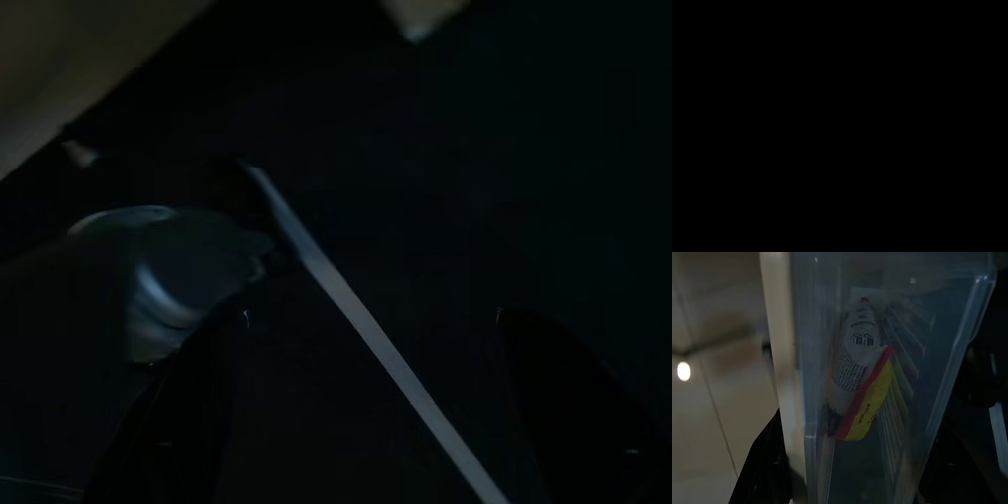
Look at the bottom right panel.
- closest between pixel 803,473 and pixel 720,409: Pixel 803,473
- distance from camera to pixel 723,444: 66.3 cm
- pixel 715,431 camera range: 65.9 cm
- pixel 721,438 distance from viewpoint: 66.1 cm
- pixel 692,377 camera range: 64.4 cm
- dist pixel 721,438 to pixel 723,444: 1.8 cm
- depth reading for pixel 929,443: 7.1 cm
